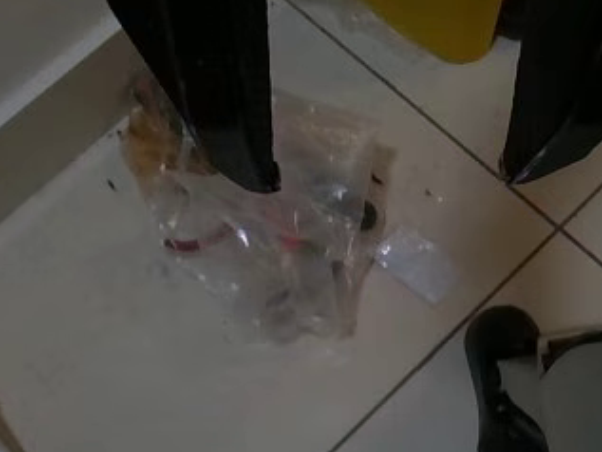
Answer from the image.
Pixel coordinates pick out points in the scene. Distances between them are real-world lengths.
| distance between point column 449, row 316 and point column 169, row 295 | 0.234m |
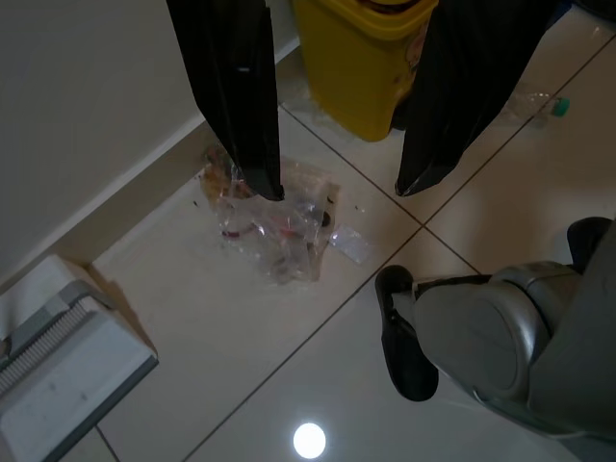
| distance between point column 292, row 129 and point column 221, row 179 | 0.169m |
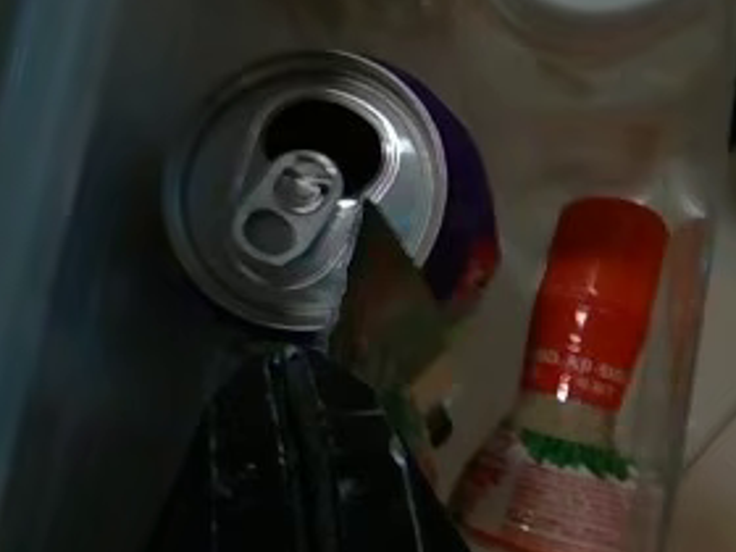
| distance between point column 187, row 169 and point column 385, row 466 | 0.094m |
